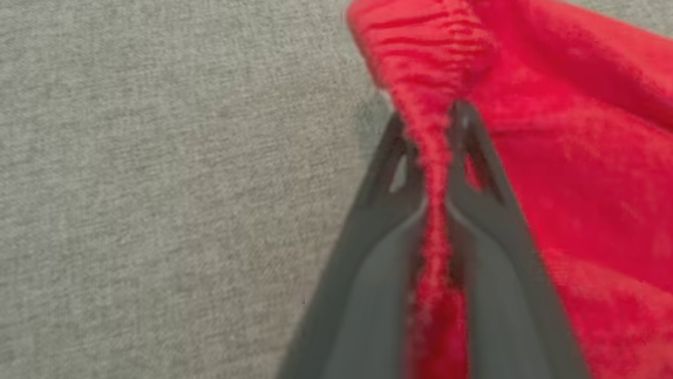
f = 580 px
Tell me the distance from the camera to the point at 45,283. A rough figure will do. 0.13 m
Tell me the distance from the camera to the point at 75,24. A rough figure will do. 0.16 m
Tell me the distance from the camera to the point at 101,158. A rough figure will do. 0.14 m
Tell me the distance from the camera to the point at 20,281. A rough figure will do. 0.13 m
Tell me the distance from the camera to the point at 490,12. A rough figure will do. 0.12 m
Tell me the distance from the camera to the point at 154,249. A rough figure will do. 0.13 m
